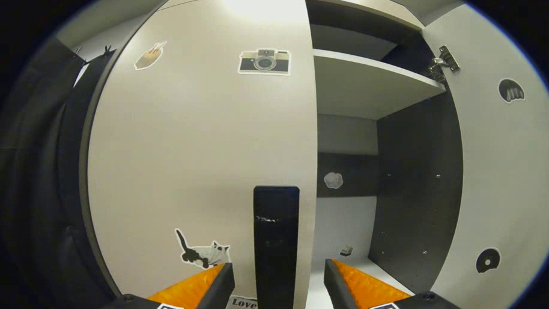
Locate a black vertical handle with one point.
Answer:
(276, 252)

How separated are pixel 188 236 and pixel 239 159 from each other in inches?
3.69

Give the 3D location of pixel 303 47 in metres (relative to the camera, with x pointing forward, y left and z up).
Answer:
(0.178, -0.030, 0.133)

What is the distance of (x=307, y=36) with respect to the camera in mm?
182

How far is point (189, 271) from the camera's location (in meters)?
0.141

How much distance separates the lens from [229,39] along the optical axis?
17.8 centimetres

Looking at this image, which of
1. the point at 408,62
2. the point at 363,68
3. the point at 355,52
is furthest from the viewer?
the point at 355,52

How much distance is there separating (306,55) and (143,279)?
0.337 meters

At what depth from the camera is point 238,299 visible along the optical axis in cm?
13.9

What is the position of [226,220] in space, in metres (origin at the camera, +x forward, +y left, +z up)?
(0.151, 0.041, -0.063)

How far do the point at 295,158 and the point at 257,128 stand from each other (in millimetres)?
43

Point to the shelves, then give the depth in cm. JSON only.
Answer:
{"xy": [362, 87], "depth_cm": 28.5}

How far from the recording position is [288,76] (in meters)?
0.172

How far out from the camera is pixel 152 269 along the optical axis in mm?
142

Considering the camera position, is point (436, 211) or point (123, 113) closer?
point (123, 113)

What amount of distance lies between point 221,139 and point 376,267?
0.485m

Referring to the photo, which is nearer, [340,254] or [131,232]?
[131,232]

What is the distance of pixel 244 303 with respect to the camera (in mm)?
138

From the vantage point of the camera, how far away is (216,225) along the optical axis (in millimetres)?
150
